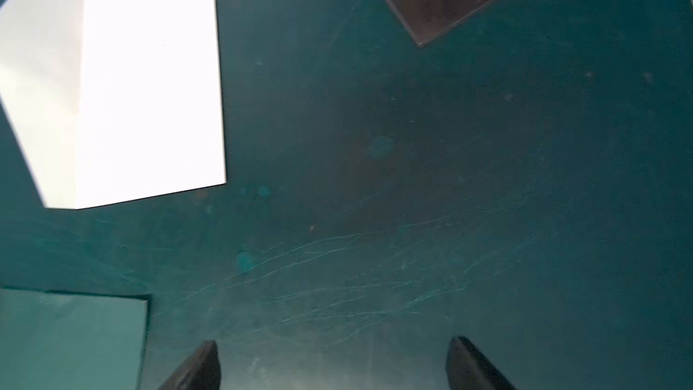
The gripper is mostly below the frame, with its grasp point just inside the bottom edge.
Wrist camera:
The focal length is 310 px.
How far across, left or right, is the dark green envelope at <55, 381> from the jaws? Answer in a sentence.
The arm's lateral step to align the jaws with the dark green envelope at <55, 381> is 17.9 centimeters left.
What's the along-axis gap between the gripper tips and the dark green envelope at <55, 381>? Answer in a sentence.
The forward offset of the dark green envelope at <55, 381> from the gripper's fingertips along the gripper's pointing direction is 6.5 centimeters.
